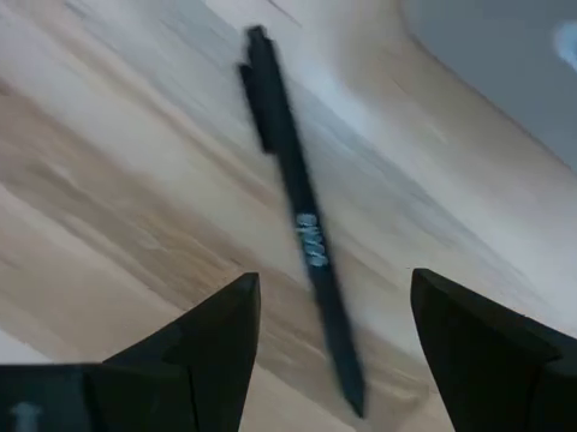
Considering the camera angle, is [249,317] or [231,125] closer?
[249,317]

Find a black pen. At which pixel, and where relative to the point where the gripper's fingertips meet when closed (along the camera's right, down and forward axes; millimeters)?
[301, 228], offset (-9, -16, 24)

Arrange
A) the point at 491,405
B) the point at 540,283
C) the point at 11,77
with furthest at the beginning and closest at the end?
1. the point at 540,283
2. the point at 11,77
3. the point at 491,405

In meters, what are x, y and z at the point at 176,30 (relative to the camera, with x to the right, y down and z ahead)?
(-0.036, -0.059, 0.126)

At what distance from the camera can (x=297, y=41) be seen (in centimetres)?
12.8

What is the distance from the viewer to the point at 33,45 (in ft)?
0.41

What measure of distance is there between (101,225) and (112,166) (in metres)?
0.02

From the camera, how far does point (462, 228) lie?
14.1 cm

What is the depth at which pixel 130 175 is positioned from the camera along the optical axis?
0.436 ft

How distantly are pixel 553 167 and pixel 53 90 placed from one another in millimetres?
175

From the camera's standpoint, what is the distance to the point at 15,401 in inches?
1.44

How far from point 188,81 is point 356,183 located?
0.07 m

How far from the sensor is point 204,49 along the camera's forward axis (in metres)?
0.13

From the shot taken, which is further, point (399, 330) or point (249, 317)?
point (399, 330)

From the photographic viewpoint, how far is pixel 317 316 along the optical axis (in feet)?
0.47

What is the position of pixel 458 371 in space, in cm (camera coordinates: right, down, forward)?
(3.5, 3.2, 7.9)

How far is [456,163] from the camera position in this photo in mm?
137

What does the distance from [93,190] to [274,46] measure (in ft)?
0.25
